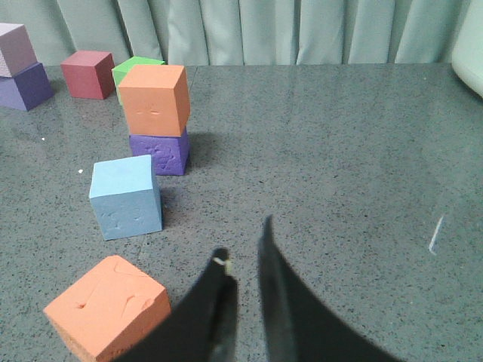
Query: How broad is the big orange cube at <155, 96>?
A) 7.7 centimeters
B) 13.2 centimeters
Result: A)
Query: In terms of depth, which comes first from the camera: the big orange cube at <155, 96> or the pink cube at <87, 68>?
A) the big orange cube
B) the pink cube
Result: A)
